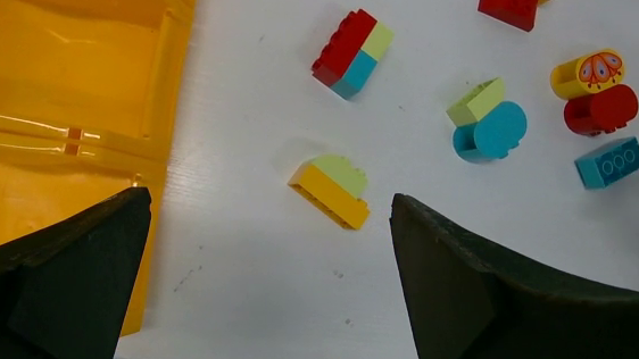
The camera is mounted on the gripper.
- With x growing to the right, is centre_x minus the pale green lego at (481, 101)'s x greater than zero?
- No
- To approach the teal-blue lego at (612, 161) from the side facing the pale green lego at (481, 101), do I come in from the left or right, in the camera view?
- Left
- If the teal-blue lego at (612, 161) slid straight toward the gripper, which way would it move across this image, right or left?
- Left
